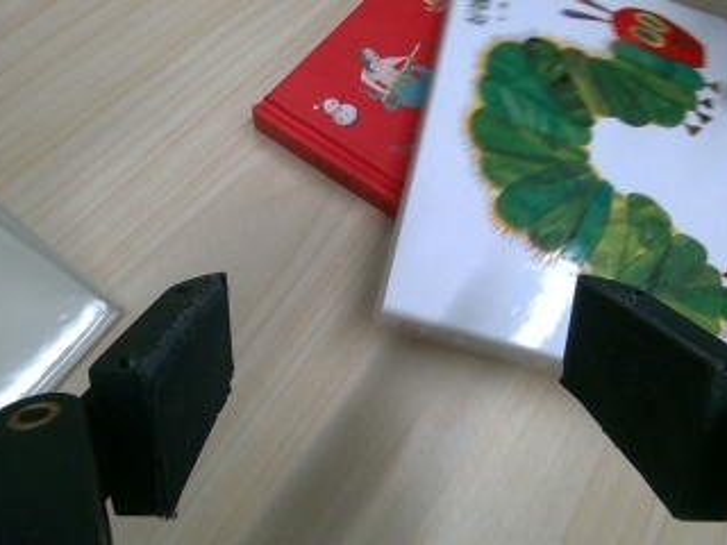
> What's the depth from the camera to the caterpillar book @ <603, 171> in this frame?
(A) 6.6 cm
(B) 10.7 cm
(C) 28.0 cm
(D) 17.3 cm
(D)
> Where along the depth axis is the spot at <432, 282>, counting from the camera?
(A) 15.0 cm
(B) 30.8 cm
(A)
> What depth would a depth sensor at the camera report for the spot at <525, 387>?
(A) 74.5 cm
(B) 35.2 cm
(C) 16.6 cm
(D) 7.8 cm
(C)
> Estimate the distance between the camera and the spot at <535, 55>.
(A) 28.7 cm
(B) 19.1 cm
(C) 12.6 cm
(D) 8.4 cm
(B)
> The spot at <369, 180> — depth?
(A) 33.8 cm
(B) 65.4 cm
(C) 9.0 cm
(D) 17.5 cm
(D)
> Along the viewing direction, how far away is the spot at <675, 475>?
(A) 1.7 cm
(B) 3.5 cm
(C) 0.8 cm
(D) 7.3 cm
(D)
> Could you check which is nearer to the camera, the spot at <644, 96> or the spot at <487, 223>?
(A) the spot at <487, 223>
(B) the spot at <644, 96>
(A)
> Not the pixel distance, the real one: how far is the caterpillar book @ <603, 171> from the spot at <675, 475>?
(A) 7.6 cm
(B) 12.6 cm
(B)
